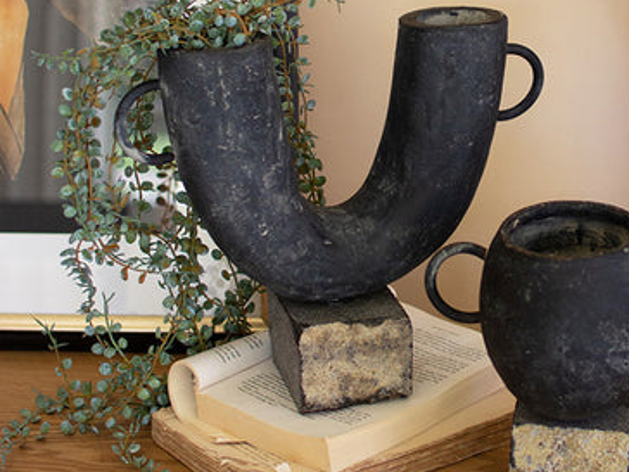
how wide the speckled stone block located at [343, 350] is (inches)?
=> Around 2.9 in.
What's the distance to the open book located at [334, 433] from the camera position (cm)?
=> Around 127.1 cm.
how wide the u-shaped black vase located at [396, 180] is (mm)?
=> Around 246 mm.
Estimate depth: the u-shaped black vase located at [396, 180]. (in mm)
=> Around 1328 mm.
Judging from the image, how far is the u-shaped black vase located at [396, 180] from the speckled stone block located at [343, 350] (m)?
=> Around 0.123 m.
